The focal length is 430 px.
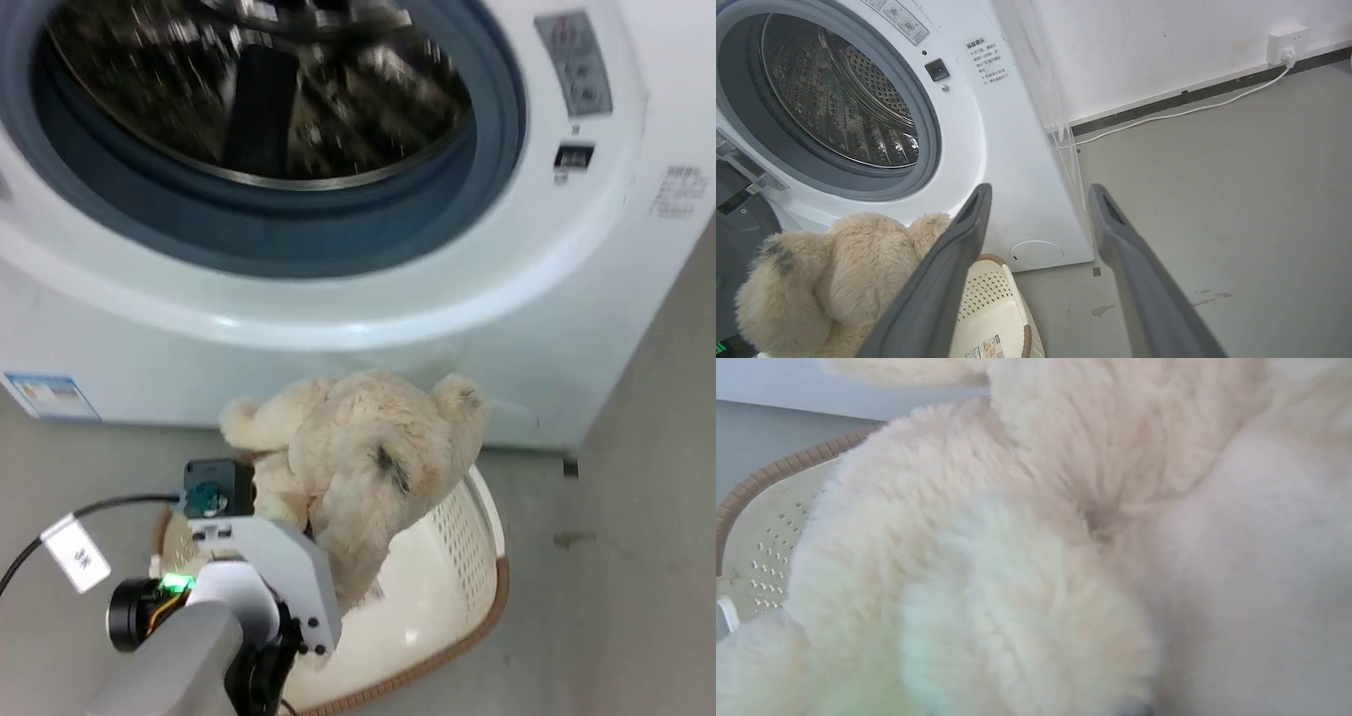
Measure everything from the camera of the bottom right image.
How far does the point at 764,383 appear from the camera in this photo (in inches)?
15.12

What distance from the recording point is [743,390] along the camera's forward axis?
397mm

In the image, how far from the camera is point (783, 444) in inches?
16.64

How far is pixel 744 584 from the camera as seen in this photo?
0.889 ft
